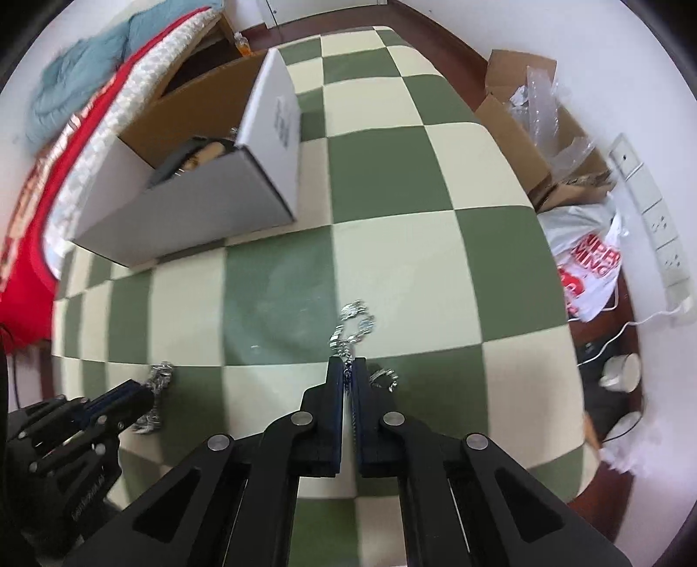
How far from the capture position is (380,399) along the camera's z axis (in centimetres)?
8.9

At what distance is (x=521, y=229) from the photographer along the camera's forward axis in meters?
0.136

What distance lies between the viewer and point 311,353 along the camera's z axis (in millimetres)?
140

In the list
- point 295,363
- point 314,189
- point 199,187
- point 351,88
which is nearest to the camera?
point 199,187

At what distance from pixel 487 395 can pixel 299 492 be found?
4.60 inches

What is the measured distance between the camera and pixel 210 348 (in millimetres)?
151

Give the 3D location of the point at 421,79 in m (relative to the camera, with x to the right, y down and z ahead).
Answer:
(0.069, -0.200, 0.180)

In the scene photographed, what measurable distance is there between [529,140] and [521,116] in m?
0.198

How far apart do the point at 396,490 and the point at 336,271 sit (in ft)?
0.414

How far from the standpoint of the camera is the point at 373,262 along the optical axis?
146 mm

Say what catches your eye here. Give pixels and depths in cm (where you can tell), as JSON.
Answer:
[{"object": "plastic bag", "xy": [588, 266]}, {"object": "thin silver charm chain", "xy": [357, 319]}, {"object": "power strip", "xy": [654, 218]}, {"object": "cardboard box", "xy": [536, 131], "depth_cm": 47.1}]

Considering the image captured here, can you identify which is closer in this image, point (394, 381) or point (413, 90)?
point (394, 381)

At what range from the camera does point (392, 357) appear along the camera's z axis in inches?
5.22

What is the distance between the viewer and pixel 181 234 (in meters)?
0.152

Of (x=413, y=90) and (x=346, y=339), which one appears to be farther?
(x=413, y=90)

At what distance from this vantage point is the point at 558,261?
41.1 cm

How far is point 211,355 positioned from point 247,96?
19.8 centimetres

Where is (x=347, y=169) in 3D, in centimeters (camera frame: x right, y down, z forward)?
(0.1, -8.4, 16.4)
